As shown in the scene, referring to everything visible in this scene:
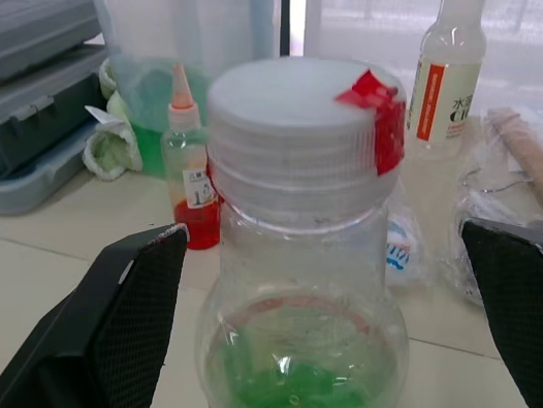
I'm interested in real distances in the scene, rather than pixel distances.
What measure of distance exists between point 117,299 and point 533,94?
27.85 inches

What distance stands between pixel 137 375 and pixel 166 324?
0.061 feet

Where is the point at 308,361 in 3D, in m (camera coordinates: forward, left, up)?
(0.093, -0.009, -0.036)

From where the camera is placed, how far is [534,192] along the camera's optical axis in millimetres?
331

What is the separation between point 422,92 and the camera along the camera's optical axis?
40.0 cm

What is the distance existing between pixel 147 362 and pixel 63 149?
38.3 centimetres

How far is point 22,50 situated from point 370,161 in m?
0.442

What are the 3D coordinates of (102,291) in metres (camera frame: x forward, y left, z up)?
(0.065, 0.027, -0.014)

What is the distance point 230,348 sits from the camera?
0.097 meters

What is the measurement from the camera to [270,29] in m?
0.374

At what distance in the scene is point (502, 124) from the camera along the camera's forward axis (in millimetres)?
433

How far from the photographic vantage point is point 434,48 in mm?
378

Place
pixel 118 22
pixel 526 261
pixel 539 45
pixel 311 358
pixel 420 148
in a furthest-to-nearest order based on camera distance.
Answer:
pixel 539 45 > pixel 420 148 > pixel 118 22 > pixel 311 358 > pixel 526 261

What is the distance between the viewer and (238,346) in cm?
9.5

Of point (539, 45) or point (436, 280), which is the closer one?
point (436, 280)

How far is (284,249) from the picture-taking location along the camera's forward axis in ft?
0.250

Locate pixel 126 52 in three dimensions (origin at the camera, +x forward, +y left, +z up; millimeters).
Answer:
(350, 123, 129)

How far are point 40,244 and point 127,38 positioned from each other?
0.184m

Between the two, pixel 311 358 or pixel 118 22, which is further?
pixel 118 22

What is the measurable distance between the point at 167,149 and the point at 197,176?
28 mm

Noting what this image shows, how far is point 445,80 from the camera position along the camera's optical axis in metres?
0.385

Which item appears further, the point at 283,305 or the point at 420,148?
the point at 420,148

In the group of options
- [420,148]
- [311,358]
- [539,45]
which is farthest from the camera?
[539,45]
